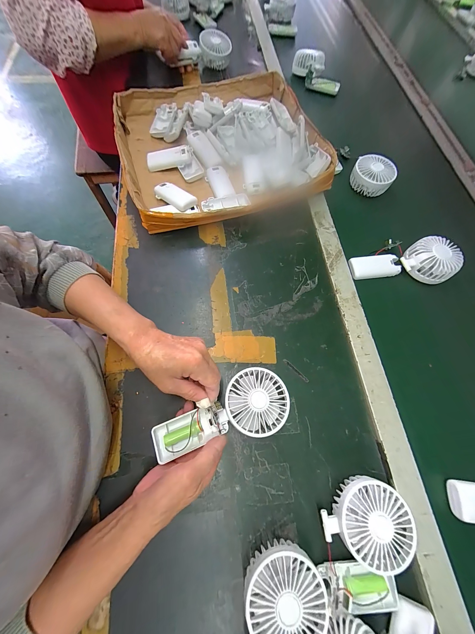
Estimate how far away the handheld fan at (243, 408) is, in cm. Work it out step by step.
Opposite edges: (151, 431), (288, 393)
True span ≈ 19.2 cm
Apparent span = sqrt((288 - 151)^2 + (431 - 393)^2) = 142 px
Focal length ≈ 220 px
Depth = focal length * true span / apparent span = 220 * 19.2 / 142 = 29.7 cm
